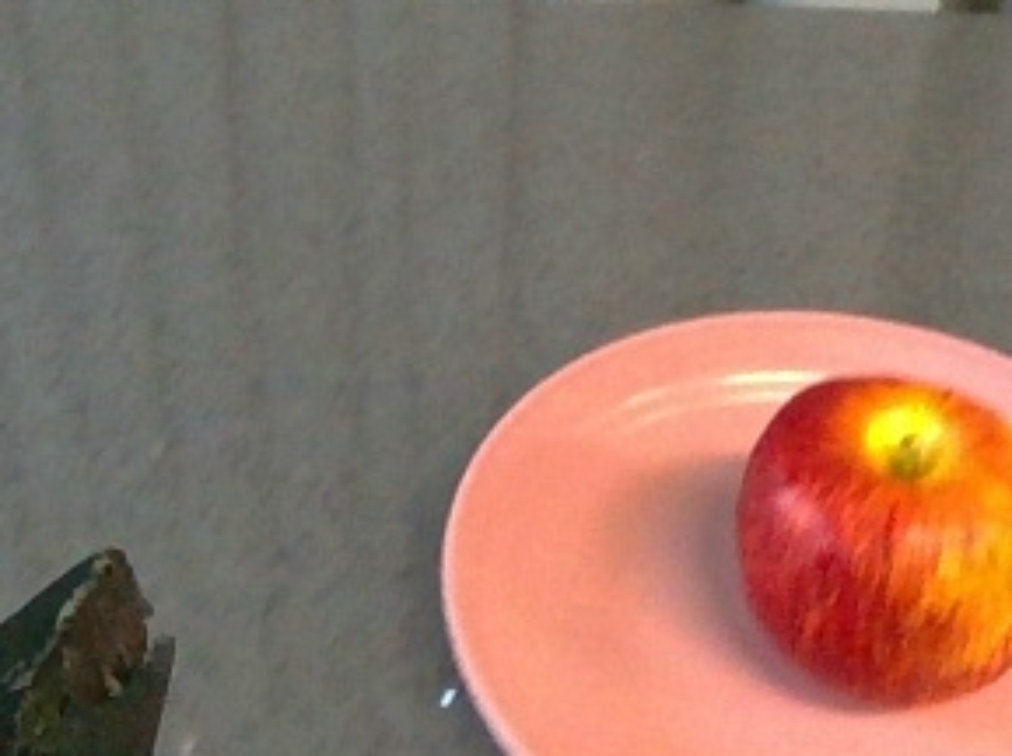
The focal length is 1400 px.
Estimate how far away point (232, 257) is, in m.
0.476
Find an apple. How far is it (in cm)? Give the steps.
Position in the image: (898, 537)
Edge pixels: (894, 379), (894, 701)
Apparent span = 701 - 379 = 322 px
Physical span: about 7.0 cm
Distance from the camera = focal length * physical span / apparent span = 1400 * 7.0 / 322 = 30.4 cm
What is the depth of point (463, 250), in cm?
48.7
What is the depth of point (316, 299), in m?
0.459
